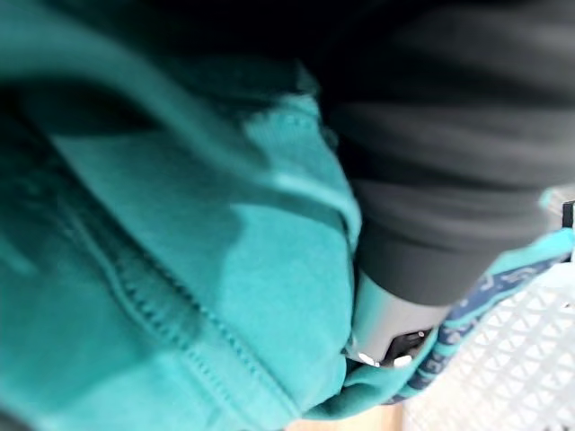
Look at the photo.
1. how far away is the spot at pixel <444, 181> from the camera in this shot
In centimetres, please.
approximately 6.5 centimetres
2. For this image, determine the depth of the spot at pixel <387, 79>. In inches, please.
approximately 2.4 inches
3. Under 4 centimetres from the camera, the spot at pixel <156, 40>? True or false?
false
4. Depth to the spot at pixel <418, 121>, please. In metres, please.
approximately 0.060 metres
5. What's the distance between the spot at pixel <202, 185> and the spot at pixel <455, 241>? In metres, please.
approximately 0.063 metres
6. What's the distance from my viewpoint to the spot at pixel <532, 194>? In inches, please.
approximately 2.6 inches
